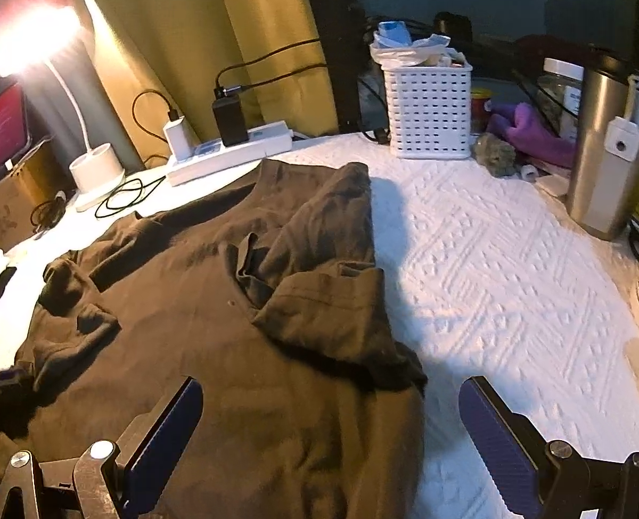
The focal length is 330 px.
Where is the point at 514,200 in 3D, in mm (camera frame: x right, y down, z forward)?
(192, -62, 282)

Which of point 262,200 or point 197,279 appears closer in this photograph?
point 197,279

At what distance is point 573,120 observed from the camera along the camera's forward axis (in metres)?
0.28

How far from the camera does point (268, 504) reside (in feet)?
0.44

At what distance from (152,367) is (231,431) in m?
0.09

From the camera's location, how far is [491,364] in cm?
17.3

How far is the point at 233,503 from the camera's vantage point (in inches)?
5.32

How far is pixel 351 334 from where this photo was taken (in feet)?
0.55

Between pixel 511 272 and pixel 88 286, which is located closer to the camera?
pixel 511 272

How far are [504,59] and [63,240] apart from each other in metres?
0.81

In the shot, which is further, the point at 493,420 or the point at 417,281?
the point at 417,281

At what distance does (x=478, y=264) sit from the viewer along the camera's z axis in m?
0.23

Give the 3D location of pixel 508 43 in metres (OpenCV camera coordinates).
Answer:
(0.334, -0.405, 0.425)

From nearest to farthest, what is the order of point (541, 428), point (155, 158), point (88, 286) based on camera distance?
point (541, 428) → point (88, 286) → point (155, 158)

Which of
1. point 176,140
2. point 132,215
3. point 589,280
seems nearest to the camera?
point 589,280

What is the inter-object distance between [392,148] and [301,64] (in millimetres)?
167

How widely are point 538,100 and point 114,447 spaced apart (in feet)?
1.56

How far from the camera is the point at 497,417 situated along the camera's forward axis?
7.5 centimetres

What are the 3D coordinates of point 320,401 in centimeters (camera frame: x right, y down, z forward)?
(0.0, 8.1, 17.5)

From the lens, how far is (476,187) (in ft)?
1.01

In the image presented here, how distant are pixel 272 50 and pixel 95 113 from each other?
1.066 ft

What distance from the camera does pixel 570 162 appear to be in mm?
283

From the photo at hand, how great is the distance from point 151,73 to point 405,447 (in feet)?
1.71
